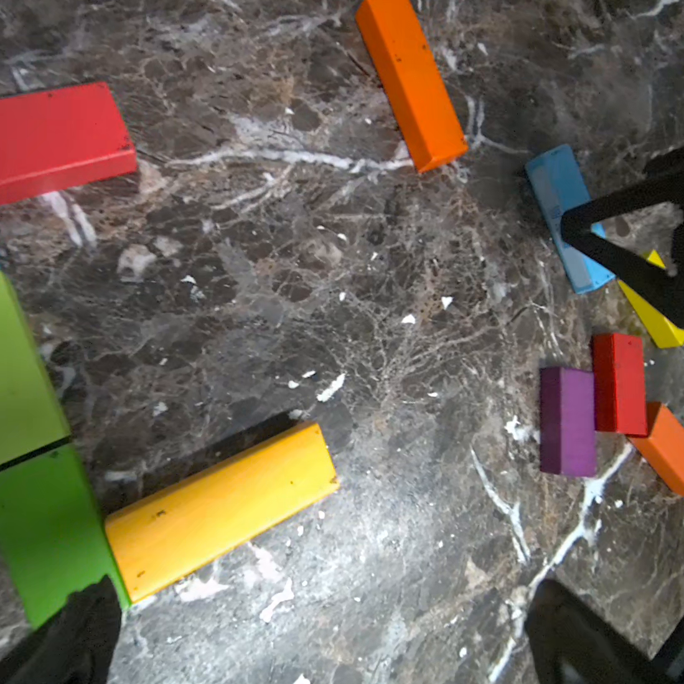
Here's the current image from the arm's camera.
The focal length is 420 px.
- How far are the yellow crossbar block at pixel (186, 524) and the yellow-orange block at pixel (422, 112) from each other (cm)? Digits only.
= 22
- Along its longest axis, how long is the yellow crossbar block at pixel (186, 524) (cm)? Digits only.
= 9
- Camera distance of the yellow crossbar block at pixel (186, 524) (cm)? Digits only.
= 16
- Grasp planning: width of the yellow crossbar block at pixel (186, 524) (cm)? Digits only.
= 3
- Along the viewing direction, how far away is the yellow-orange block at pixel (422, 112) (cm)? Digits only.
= 23
